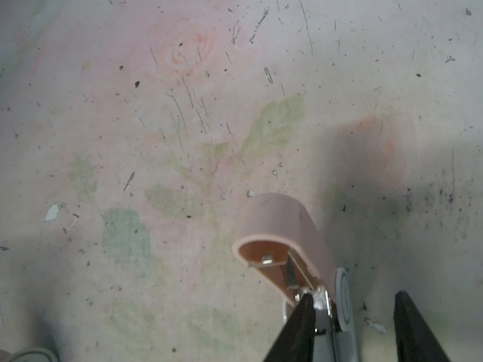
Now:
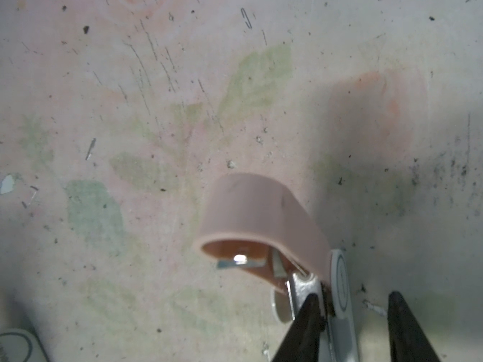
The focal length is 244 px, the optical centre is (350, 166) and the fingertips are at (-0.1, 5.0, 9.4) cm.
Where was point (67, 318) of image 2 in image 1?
[89, 338]
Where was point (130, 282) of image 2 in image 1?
[151, 302]
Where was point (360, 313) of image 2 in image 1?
[362, 330]
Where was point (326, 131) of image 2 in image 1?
[332, 165]
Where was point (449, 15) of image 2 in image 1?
[432, 72]
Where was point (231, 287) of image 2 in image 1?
[244, 306]
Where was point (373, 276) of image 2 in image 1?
[374, 295]
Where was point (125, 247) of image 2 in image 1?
[150, 269]
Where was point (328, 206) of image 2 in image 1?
[333, 230]
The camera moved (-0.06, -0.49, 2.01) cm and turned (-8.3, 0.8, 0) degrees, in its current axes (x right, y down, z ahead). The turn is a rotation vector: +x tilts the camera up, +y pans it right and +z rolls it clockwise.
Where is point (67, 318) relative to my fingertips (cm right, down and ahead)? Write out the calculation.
In image 1: (89, 338)
Lens distortion: small
Without the rotation = (89, 338) rotated by (8.3, -0.8, 0) degrees = (104, 292)
Parallax in x = 104 - 67 = 37 px
Pixels from centre = 104 - 350 = -246 px
Depth = (focal length * move right - pixels from centre * move ahead) / parallax = (244 * (-0.06) - (-246) * 2.01) / 37 = (-14.64 - (-494.46)) / 37 = 479.82 / 37 = 13.0 cm
Right of the camera ~ -15.2 cm
Down from the camera ~ 7.6 cm
From the fingertips = (right, down, depth) - fingertips = (-15.2, 7.6, 13.0) - (-0.1, 5.0, 9.4) = (-15.1, 2.6, 3.6) cm
If I closed now, would that point be between the fingertips? no
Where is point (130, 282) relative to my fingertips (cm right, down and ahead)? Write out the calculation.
In image 1: (151, 302)
Lens distortion: small
Without the rotation = (151, 302) rotated by (8.3, -0.8, 0) degrees = (159, 260)
Parallax in x = 159 - 130 = 29 px
Pixels from centre = 159 - 350 = -191 px
Depth = (focal length * move right - pixels from centre * move ahead) / parallax = (244 * (-0.06) - (-191) * 2.01) / 29 = (-14.64 - (-383.91)) / 29 = 369.27 / 29 = 12.7 cm
Right of the camera ~ -11.6 cm
Down from the camera ~ 5.7 cm
From the fingertips = (right, down, depth) - fingertips = (-11.6, 5.7, 12.7) - (-0.1, 5.0, 9.4) = (-11.5, 0.7, 3.3) cm
If I closed now, would that point be between the fingertips? no
